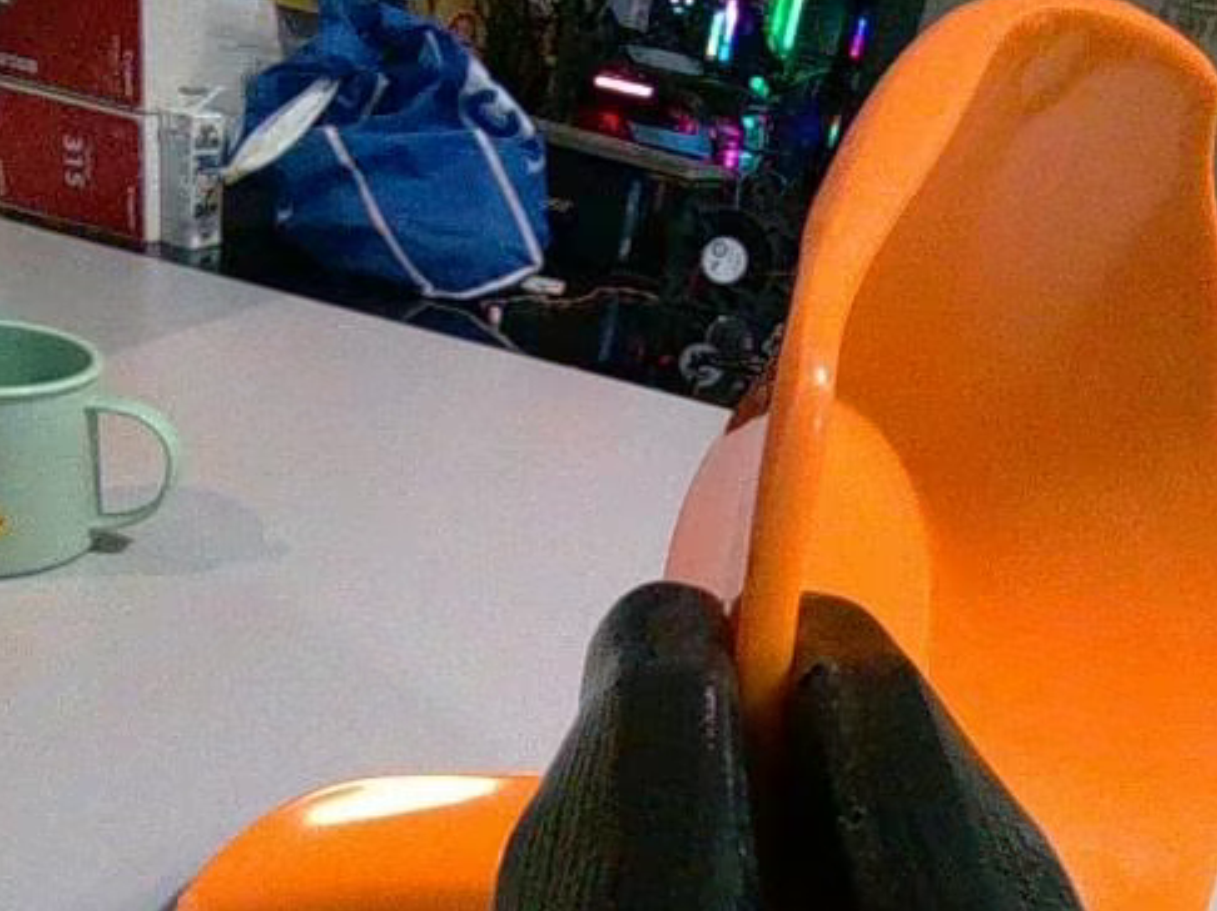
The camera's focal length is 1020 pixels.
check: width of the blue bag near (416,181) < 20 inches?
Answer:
yes
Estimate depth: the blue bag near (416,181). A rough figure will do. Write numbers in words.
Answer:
thirty-four inches
